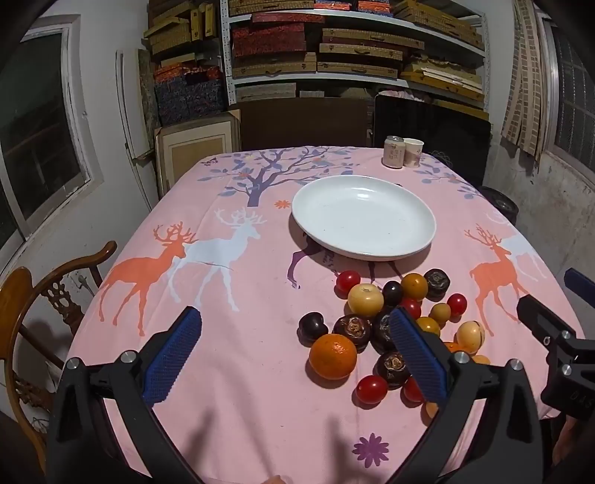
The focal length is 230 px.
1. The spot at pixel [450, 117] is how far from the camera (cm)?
I'd say 110.4 cm.
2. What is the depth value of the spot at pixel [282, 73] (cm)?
Its depth is about 114.3 cm.
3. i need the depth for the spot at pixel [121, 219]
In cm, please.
Somewhere near 116.2 cm.
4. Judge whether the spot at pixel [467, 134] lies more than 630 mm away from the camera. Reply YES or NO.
YES
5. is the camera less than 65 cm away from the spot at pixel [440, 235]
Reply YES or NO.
YES
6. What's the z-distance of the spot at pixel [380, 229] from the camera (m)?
It's 0.377 m away.
